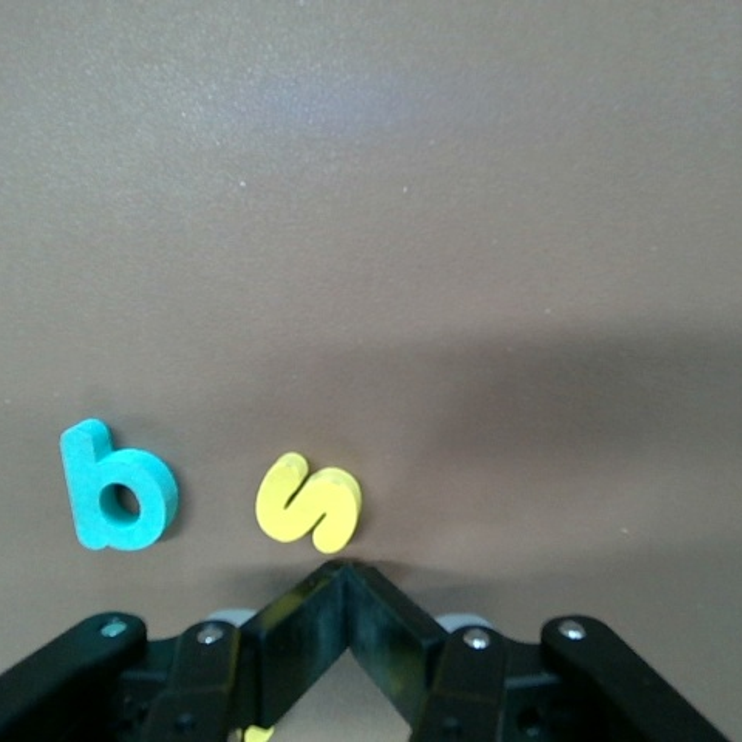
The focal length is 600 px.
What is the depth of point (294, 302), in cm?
13.9
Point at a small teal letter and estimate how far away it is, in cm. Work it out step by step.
Location: (99, 470)
Edges: (69, 492), (170, 473)
Size in pixels = √((170 − 69)² + (492 − 473)²) = 103 px
Real size ≈ 2.5 cm
Distance from the camera = focal length × real size ÷ size in pixels = 600 × 2.5 ÷ 103 = 14.6 cm
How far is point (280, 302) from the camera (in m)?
0.140
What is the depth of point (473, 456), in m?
0.144
